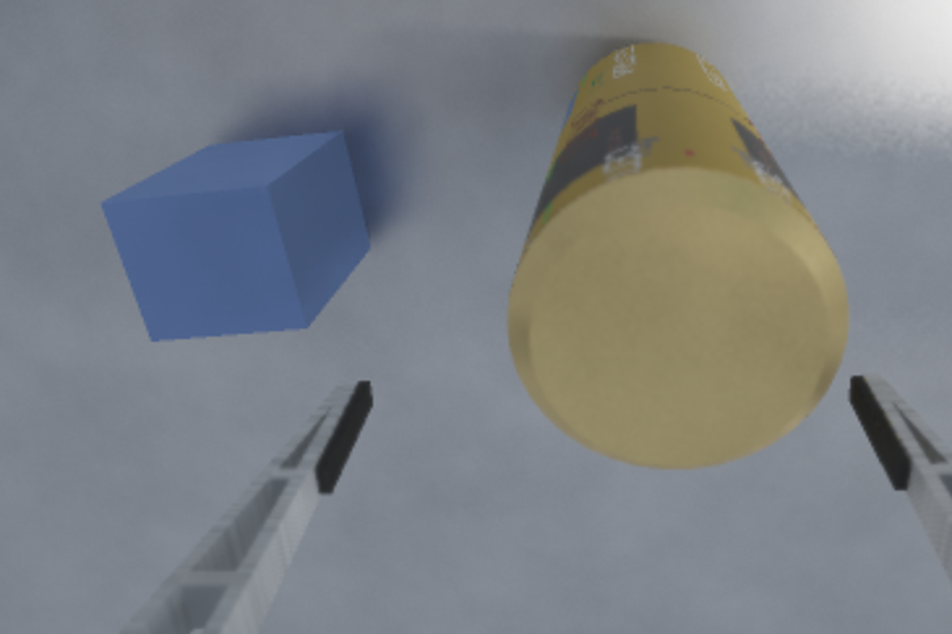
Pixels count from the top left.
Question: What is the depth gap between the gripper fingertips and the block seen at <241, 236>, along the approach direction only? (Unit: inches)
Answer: The along-axis distance from the fingertips to the block seen at <241, 236> works out to 2.5 inches.

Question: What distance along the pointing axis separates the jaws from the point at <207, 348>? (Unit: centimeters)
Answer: In the gripper's forward direction, the gap from the tips to the point at <207, 348> measures 12.0 centimeters.

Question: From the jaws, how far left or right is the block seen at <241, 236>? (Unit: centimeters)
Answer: I need to move sideways to line up with the block seen at <241, 236>, and the move is 9.5 centimeters left.

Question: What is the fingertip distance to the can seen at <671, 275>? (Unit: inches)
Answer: The distance separating the can seen at <671, 275> from the fingertips is 1.5 inches.

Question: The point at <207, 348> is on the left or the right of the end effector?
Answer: For alignment with the point at <207, 348>, the direction of travel is left.

